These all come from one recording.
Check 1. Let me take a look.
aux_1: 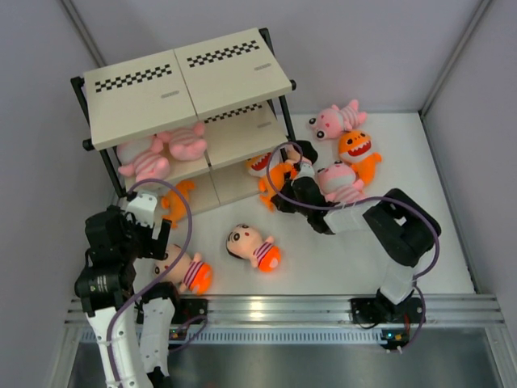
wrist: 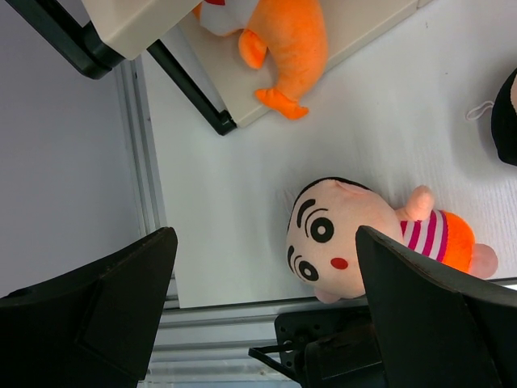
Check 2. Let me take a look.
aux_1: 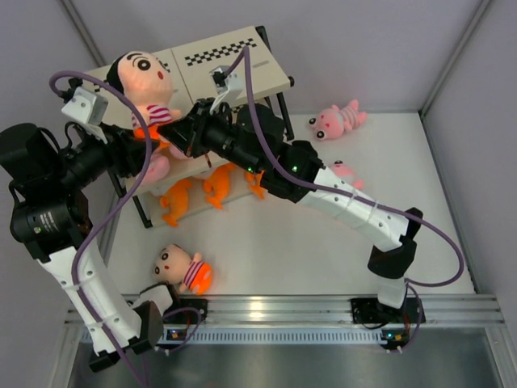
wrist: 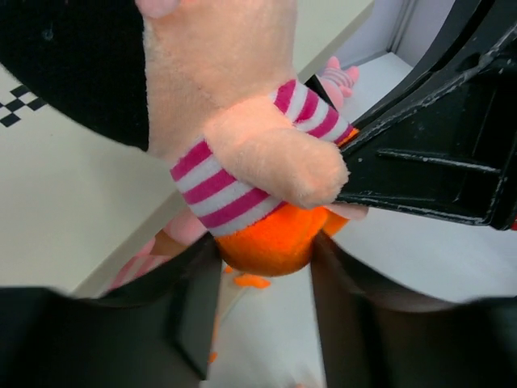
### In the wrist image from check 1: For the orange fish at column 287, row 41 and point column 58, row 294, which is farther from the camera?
orange fish at column 287, row 41

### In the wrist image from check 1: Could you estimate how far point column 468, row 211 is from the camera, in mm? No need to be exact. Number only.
324

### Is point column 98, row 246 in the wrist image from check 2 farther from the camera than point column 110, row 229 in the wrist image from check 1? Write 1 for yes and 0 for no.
0

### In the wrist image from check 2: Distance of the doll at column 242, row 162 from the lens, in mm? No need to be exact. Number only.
99

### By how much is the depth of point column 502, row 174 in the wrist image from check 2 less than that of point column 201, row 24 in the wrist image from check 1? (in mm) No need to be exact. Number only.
199

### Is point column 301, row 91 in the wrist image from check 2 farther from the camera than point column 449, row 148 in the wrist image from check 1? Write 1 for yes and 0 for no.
0

